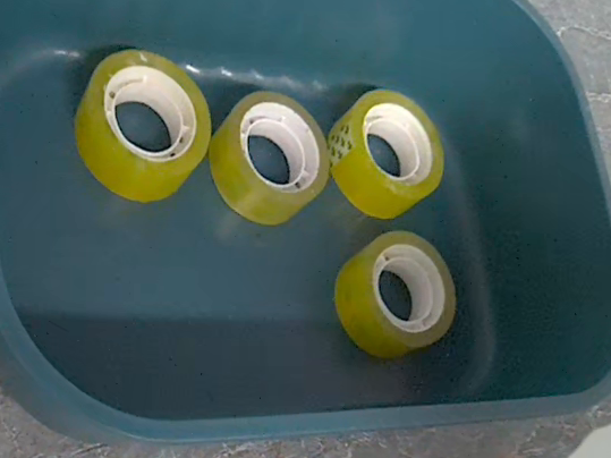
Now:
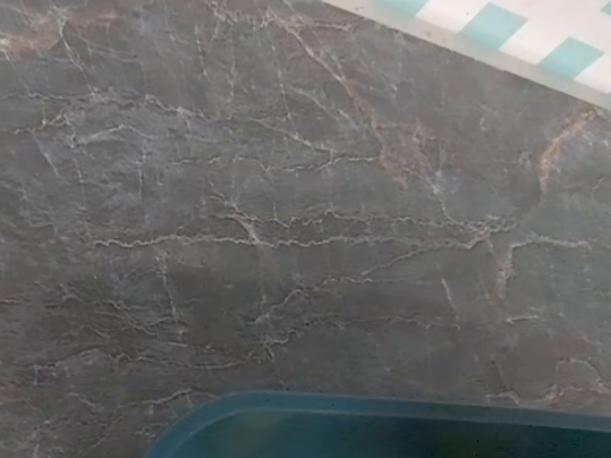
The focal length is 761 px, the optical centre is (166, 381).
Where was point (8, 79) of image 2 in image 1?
out of view
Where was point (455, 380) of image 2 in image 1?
hidden
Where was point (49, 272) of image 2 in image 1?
out of view
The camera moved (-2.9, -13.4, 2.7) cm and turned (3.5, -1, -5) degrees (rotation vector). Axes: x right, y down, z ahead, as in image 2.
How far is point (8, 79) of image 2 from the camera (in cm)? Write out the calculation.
Match in image 1: out of view, so can't triangulate
Depth ≈ 28.6 cm
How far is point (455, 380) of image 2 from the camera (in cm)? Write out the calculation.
Match in image 1: hidden, so can't triangulate
Depth ≈ 33.8 cm
